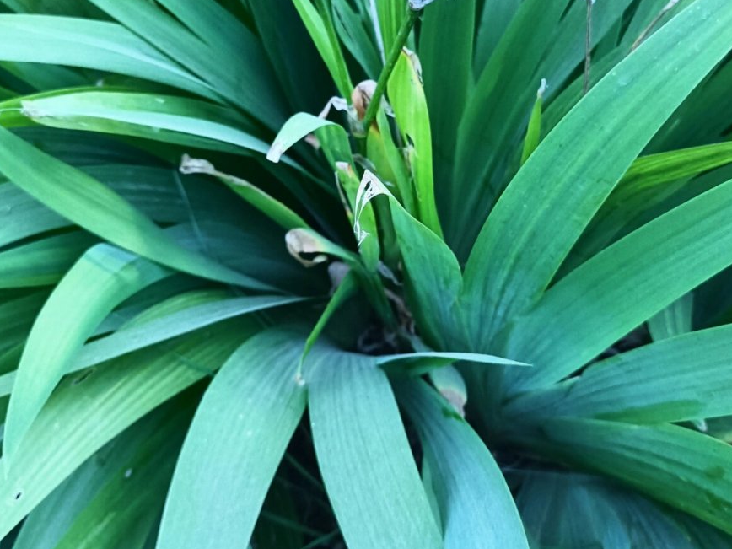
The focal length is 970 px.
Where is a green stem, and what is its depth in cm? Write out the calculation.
Pixel: (388, 69)
Edge pixels: (363, 133), (414, 8)
Span in the image = sqrt((414 - 363)^2 + (133 - 8)^2) = 135 px
Physical span ≈ 4.9 cm
Distance from the camera = focal length * physical span / span in the image = 970 * 4.9 / 135 = 35.2 cm
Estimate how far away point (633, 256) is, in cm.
37.0
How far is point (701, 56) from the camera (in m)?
0.34
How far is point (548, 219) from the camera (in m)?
0.38
